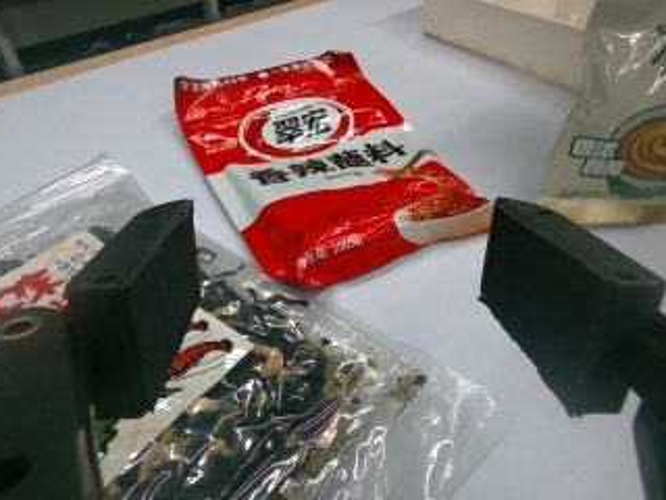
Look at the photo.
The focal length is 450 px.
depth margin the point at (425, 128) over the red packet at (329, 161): 1.9 inches.
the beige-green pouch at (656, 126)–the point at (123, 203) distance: 12.1 inches.
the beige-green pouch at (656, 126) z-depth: 10.1 inches.
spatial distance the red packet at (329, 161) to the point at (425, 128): 3.7 inches.
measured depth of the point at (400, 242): 9.8 inches.
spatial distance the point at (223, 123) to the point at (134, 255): 10.6 inches.
